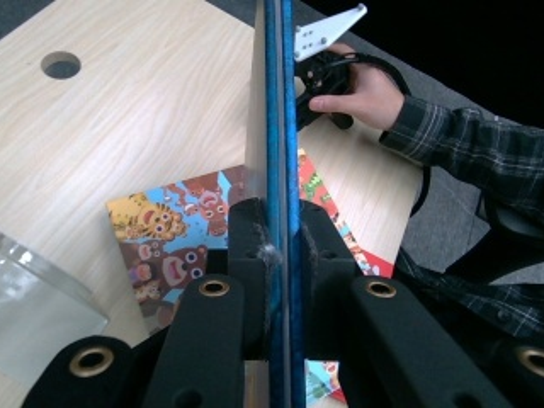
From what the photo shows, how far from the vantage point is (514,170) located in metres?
0.463

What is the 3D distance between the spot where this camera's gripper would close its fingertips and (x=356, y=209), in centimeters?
41.3

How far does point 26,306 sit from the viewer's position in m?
0.345

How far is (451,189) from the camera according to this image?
58.03 inches

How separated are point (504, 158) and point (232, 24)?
1.436ft

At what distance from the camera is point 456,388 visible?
1.97 inches

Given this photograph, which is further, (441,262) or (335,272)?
(441,262)

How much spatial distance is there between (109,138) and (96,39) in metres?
0.169

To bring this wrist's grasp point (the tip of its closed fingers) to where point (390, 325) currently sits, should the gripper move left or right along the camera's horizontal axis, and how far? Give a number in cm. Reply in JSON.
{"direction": "right", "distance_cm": 1.9}

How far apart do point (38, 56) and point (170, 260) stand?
34.3cm

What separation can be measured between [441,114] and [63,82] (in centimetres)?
48.6

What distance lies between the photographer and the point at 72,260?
0.377m

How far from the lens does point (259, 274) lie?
0.257 ft

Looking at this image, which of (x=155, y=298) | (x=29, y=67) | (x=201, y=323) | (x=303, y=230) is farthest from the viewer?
(x=29, y=67)

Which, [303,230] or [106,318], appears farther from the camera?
[106,318]

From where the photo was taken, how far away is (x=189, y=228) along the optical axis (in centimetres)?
39.8

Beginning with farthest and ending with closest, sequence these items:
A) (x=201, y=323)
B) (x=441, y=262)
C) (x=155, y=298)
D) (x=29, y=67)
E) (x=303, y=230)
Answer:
(x=441, y=262) > (x=29, y=67) > (x=155, y=298) > (x=303, y=230) > (x=201, y=323)

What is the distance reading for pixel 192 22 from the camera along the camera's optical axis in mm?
573

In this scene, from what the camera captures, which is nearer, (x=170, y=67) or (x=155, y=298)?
(x=155, y=298)

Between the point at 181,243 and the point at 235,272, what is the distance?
32.4 centimetres

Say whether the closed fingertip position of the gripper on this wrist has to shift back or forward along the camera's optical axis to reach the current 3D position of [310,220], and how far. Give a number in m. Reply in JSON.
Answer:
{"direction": "back", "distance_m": 0.020}

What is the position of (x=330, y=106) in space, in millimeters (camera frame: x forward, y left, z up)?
(466, -72, 122)

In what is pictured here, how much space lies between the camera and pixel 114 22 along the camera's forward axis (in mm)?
528

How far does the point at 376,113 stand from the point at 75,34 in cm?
42.8

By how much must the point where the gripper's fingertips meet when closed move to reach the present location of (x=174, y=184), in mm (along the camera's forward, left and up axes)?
(303, 112, 30)

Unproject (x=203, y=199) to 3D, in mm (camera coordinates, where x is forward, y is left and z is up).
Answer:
(418, 79, 5)

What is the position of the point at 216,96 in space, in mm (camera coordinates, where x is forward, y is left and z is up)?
(526, 80, 155)
